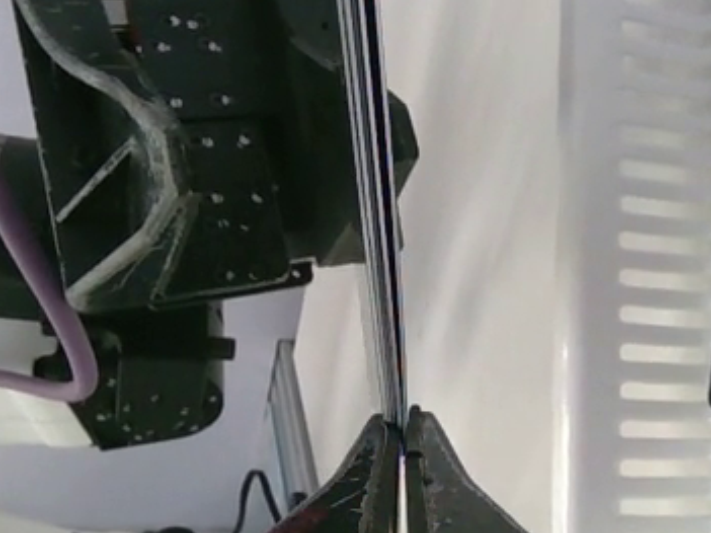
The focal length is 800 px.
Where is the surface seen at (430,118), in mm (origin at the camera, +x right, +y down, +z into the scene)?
(42, -82, 447)

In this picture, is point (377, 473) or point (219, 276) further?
point (219, 276)

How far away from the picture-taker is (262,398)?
88.7 centimetres

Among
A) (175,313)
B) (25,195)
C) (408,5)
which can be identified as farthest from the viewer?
(408,5)

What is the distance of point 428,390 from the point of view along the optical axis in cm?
40.6

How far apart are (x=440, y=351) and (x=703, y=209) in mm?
207

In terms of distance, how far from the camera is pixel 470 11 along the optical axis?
0.403 metres

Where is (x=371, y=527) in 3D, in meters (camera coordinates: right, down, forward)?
(0.002, 0.030, 0.088)

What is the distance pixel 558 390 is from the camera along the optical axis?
0.195 meters

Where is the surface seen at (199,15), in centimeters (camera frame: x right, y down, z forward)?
(-4.2, -6.8, 22.5)

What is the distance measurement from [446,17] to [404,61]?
78 mm

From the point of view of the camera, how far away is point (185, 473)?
914 mm

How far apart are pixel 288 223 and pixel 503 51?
0.174 m

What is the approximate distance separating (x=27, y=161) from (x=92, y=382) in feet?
0.327

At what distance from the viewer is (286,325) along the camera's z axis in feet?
2.778

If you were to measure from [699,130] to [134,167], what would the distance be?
0.145 metres

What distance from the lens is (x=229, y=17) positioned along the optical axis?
0.227 m

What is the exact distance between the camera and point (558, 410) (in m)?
0.194

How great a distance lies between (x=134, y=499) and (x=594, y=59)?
2.765ft

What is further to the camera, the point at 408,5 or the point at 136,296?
the point at 408,5

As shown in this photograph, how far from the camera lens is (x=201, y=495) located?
932mm

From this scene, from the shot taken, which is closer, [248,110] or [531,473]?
[248,110]

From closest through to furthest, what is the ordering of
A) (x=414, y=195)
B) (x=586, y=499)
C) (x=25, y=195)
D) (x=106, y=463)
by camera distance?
(x=586, y=499) < (x=25, y=195) < (x=414, y=195) < (x=106, y=463)
